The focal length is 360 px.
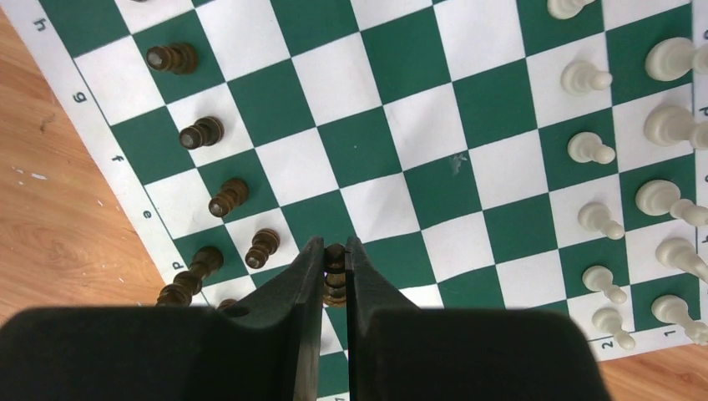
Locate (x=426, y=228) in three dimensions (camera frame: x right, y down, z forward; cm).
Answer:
(4.4, 1.8, 21.1)

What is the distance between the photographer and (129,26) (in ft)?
0.598

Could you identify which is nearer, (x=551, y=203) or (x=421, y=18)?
(x=421, y=18)

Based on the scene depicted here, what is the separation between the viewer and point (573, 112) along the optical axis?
7.26 inches

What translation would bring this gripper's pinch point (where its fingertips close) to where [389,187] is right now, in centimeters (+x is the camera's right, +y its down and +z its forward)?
(2.8, -2.6, 5.5)

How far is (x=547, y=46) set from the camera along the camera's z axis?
0.573 feet

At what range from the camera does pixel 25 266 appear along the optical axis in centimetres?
24.0

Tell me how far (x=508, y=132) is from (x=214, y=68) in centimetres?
15.8

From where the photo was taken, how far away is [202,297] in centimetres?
23.8

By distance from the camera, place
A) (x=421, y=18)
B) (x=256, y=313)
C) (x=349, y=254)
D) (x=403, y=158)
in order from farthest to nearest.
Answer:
(x=403, y=158) → (x=421, y=18) → (x=349, y=254) → (x=256, y=313)

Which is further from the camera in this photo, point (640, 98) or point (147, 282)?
point (147, 282)

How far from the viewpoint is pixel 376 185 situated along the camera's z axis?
20.4 cm

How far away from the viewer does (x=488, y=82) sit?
0.596 feet

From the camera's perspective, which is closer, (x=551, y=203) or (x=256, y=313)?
(x=256, y=313)

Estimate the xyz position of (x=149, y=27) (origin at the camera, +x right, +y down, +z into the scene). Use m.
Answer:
(-0.102, -0.087, 0.182)

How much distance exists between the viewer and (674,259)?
20.0cm

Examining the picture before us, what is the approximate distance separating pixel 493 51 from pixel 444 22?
28 mm

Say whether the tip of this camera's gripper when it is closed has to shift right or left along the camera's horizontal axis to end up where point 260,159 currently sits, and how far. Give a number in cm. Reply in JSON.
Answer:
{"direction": "left", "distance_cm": 4.5}

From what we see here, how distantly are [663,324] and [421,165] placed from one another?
0.188 meters

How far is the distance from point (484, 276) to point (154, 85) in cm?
21.8

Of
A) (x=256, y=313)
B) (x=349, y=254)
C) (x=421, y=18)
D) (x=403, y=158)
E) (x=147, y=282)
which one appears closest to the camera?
(x=256, y=313)

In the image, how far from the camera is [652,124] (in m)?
0.181

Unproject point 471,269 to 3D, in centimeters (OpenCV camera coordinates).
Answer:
(7.4, 4.3, 22.0)

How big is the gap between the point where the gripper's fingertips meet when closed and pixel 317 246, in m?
0.020

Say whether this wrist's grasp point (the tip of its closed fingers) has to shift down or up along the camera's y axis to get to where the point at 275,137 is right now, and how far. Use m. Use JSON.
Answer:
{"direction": "up", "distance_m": 0.053}

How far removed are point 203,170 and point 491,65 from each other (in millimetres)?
166

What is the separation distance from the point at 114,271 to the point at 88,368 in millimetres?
249
